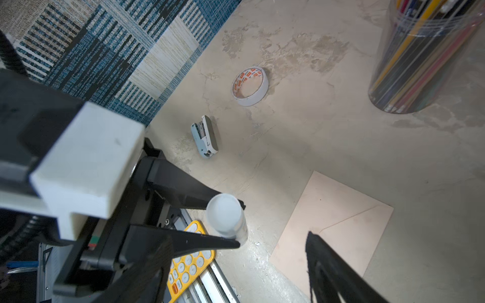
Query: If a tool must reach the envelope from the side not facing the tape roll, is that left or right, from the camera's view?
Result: Right.
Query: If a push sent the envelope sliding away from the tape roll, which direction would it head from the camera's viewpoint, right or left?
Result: Right.
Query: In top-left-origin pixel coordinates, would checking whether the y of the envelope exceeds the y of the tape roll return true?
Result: Yes.
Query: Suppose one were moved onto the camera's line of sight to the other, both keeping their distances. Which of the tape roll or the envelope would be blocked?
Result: The tape roll.
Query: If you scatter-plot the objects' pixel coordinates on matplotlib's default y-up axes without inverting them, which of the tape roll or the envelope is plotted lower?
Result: The tape roll.
